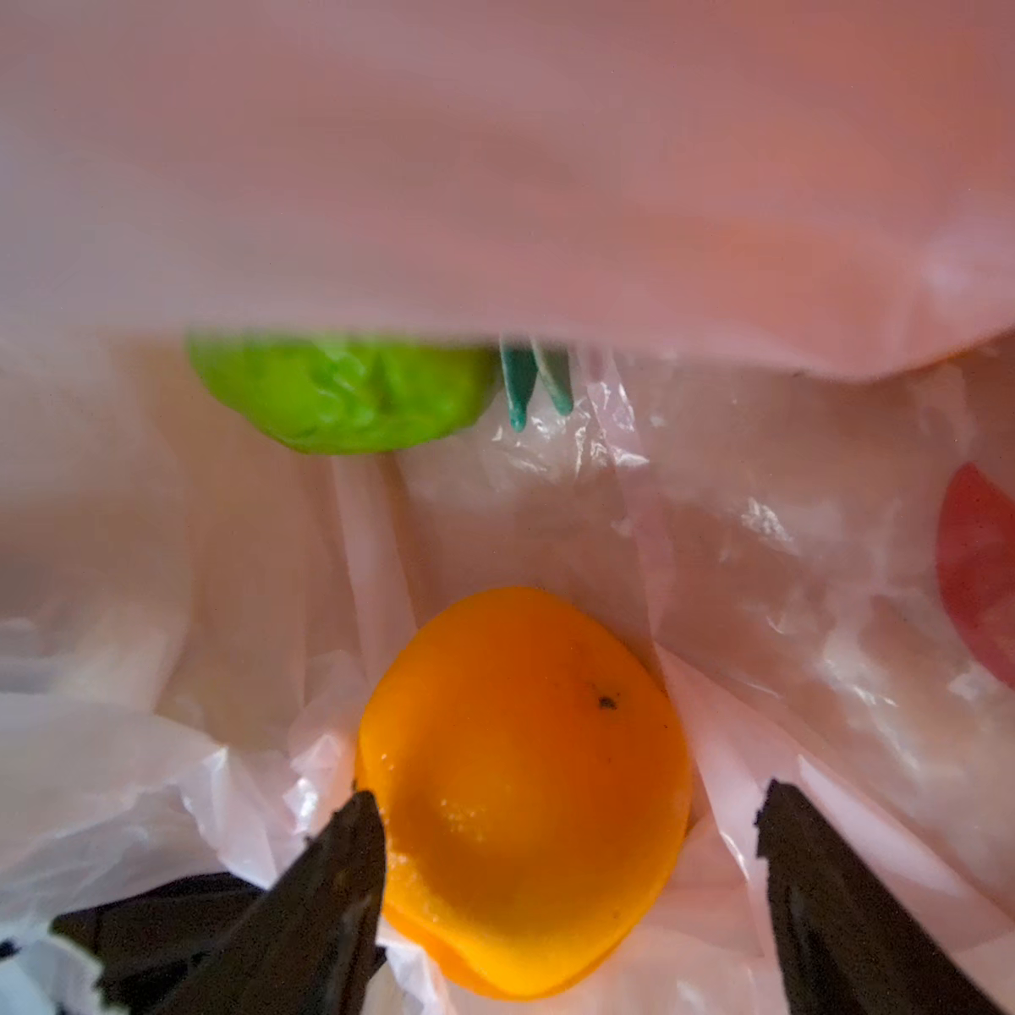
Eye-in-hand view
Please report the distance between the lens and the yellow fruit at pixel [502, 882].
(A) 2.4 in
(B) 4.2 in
(B) 4.2 in
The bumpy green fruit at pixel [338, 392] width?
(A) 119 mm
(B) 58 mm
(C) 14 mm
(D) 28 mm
(D) 28 mm
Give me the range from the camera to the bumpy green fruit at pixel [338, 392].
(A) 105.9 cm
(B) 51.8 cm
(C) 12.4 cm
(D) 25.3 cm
(C) 12.4 cm
